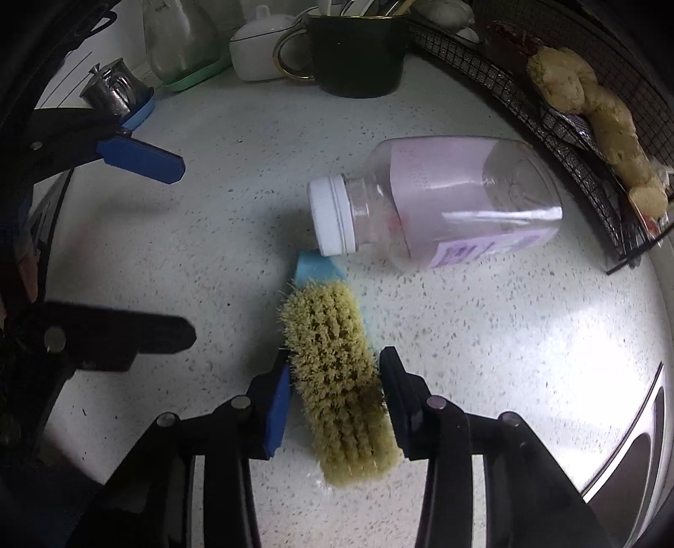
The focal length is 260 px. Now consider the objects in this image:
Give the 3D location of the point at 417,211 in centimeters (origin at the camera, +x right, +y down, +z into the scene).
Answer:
(3.4, -3.3, 10.4)

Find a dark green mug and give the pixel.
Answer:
[358, 55]

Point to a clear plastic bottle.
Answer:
[455, 202]

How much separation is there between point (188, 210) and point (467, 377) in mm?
227

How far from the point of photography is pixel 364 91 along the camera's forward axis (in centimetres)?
18.4

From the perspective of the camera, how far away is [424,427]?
7.1 cm

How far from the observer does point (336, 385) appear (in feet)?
0.34

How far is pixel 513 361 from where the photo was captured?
12.5 cm

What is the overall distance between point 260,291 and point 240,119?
184mm

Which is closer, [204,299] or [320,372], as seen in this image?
[320,372]

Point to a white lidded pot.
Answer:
(256, 51)

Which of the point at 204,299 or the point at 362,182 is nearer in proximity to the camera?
the point at 362,182

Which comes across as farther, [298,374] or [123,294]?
[123,294]

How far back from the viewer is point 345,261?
0.490 feet

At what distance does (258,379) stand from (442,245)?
9.8 centimetres

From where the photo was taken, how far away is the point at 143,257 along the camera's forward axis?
16.5 centimetres

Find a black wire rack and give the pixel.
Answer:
(560, 127)

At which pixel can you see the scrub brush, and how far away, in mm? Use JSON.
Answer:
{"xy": [337, 380], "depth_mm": 105}

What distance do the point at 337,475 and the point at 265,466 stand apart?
0.06m

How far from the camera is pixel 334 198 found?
110mm

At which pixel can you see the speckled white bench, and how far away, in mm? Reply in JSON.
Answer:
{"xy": [527, 337], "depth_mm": 128}

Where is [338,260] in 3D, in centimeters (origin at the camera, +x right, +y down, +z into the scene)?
(0.0, -1.6, 15.0)

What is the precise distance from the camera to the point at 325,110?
0.635 feet
